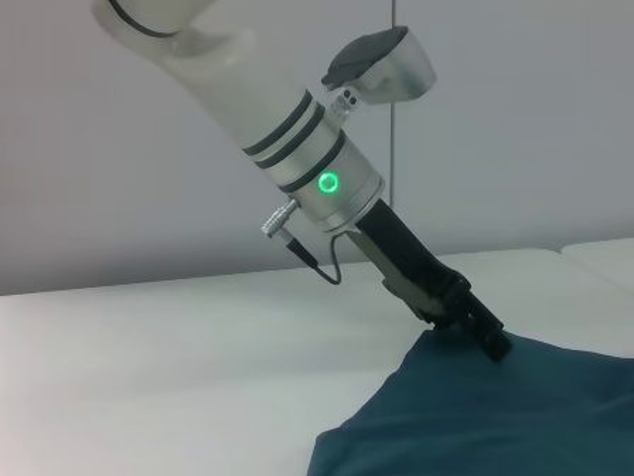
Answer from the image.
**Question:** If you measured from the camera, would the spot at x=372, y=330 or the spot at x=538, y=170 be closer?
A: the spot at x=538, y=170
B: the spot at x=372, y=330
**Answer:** B: the spot at x=372, y=330

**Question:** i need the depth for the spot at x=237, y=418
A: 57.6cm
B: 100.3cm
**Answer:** A: 57.6cm

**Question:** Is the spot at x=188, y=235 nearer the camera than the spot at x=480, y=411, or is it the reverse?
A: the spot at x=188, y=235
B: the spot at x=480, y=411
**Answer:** B: the spot at x=480, y=411

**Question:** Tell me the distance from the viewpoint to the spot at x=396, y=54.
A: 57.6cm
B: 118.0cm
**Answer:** A: 57.6cm

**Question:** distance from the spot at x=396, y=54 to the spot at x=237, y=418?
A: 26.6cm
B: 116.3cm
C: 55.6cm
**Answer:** A: 26.6cm

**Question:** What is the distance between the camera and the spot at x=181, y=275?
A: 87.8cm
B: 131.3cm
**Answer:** A: 87.8cm

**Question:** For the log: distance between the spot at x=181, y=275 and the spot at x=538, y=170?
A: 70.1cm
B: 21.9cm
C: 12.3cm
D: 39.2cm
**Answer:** D: 39.2cm

